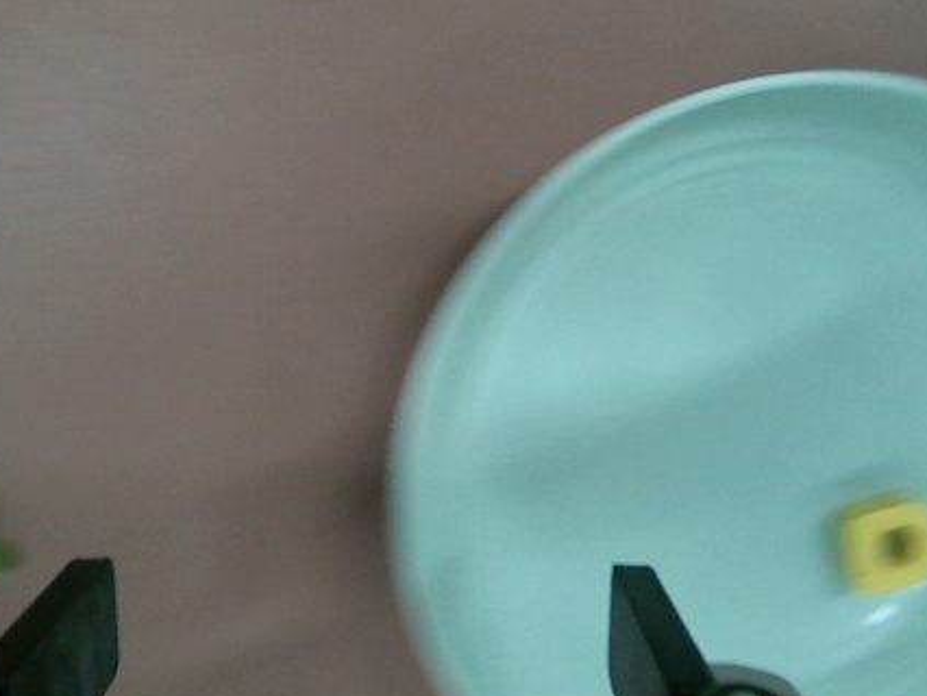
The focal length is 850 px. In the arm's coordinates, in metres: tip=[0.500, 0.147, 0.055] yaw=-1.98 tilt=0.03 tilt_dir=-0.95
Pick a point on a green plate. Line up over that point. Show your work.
Green plate: pixel (703, 320)
Spot straight below the gripper: (379, 479)
Error right in the picture ~ 0.085 m
Error up in the picture ~ 0.042 m
Picture right, in the arm's axes = (cos(yaw), sin(yaw)) = (cos(-1.98), sin(-1.98)) = (-0.398, -0.917)
Picture up, in the arm's axes = (-sin(yaw), cos(yaw)) = (0.917, -0.398)
Move = error right * picture right + error up * picture up = 0.085 * (-0.398, -0.917) + 0.042 * (0.917, -0.398) = (0.005, -0.095) m
New position = tip + move = (0.500, 0.147) + (0.005, -0.095) = (0.505, 0.052) m
Length of the move = sqrt(0.005**2 + (-0.095)**2) = 0.095 m
Lined up before moving (within 0.02 m)? 0.095 >= 0.02, so no
